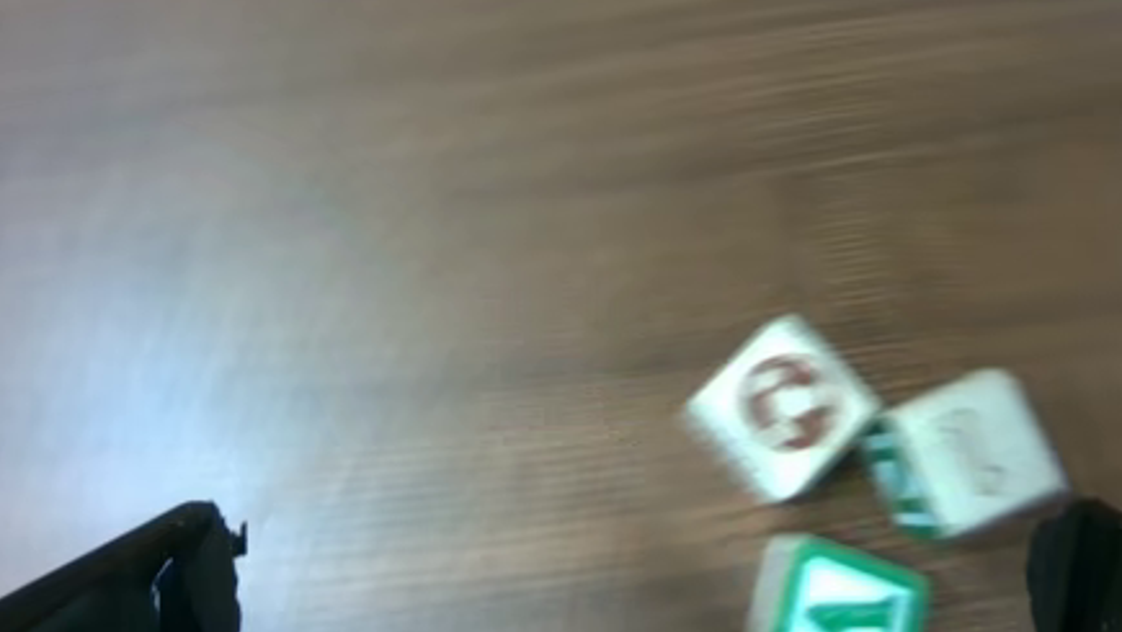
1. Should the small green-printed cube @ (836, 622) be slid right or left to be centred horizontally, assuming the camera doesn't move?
Left
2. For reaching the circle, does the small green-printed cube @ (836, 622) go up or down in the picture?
Up
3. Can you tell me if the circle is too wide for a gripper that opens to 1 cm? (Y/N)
Y
